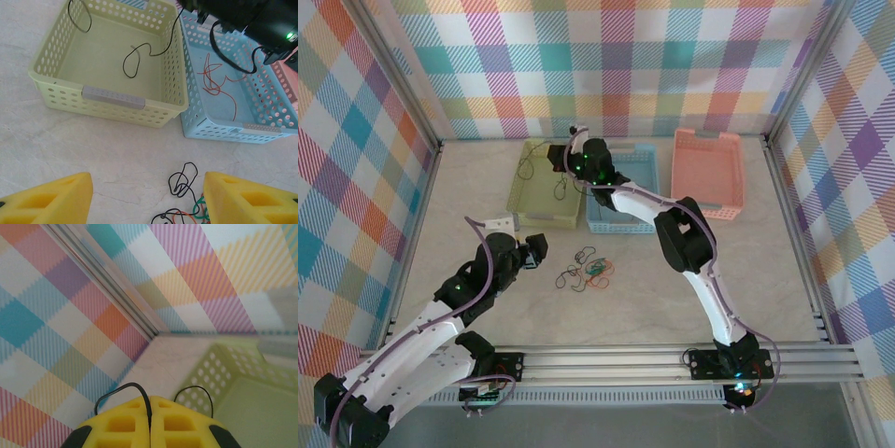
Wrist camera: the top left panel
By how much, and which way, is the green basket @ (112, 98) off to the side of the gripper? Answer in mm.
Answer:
43 millimeters left
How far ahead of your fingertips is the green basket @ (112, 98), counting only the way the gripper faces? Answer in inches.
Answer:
about 5.6 inches
